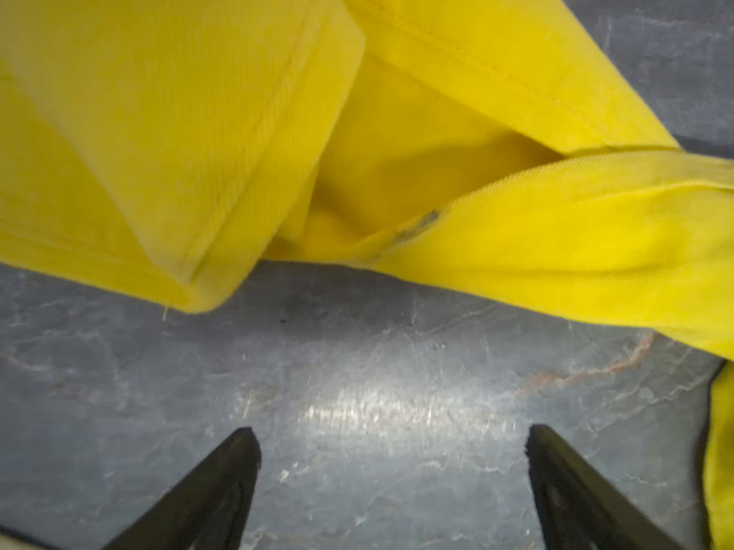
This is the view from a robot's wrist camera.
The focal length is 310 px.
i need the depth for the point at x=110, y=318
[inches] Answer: 5.2 in
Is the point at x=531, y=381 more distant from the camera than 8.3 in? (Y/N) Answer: N
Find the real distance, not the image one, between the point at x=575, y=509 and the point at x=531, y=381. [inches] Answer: 3.5 in
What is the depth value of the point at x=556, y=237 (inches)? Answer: 4.6 in
